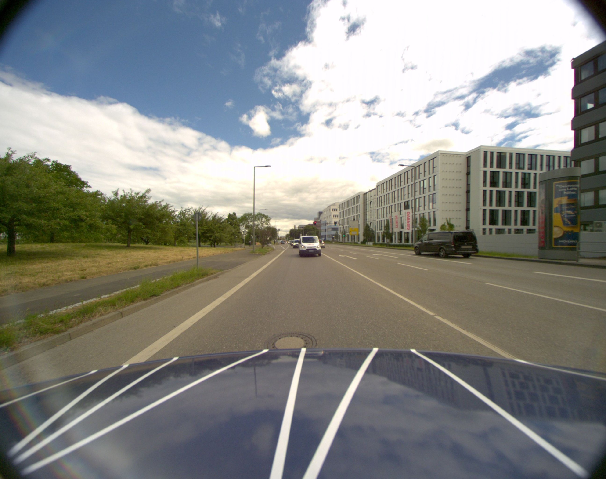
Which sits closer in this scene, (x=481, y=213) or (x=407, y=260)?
(x=407, y=260)

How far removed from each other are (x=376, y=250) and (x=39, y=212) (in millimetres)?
27338

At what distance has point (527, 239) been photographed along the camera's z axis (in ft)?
57.1

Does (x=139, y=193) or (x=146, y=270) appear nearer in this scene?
(x=146, y=270)

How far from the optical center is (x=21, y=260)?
10400 mm

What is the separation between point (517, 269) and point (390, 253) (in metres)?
11.8

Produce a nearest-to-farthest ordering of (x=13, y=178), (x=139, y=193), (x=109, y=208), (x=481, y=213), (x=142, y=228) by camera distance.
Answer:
(x=13, y=178) < (x=109, y=208) < (x=142, y=228) < (x=139, y=193) < (x=481, y=213)

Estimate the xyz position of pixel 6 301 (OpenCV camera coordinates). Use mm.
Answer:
(-8407, 1671, 6010)

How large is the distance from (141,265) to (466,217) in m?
50.9

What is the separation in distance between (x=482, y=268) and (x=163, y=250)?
23906 millimetres

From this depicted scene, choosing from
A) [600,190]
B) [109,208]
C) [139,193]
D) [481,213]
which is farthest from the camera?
[481,213]

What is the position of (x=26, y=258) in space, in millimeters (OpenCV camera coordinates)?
(-14572, 861, 11158)

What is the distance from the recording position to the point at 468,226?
135ft

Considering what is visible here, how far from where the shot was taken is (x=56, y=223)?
10031mm

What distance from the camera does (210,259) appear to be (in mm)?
17908

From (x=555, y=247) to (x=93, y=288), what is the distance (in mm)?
21178

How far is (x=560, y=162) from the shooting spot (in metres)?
41.2

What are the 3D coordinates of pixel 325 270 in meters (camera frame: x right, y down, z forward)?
(1.16, 1.53, 11.48)

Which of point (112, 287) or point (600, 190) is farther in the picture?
point (600, 190)

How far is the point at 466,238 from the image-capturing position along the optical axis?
13053mm

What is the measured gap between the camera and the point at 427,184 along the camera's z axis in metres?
43.7

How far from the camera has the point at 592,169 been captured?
71.4ft

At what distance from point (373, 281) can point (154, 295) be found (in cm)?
713
